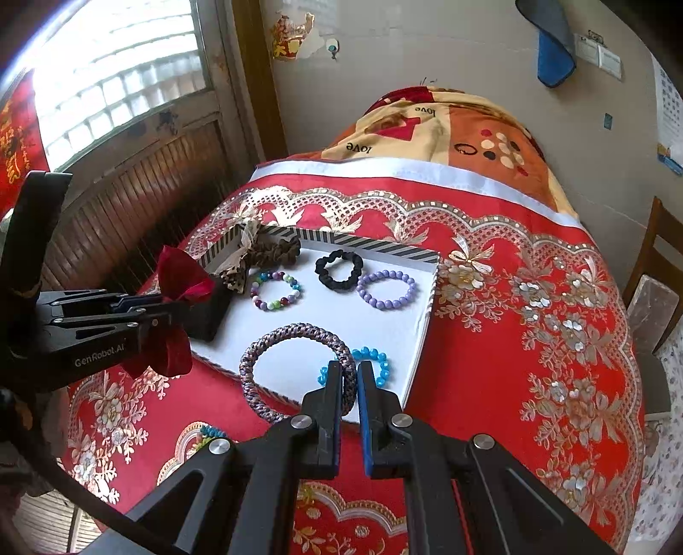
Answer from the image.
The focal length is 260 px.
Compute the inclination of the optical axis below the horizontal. 44 degrees
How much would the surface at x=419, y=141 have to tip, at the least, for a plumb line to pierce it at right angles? 20 degrees
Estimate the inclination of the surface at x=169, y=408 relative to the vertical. 90 degrees
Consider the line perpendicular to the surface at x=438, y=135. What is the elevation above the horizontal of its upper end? 63 degrees
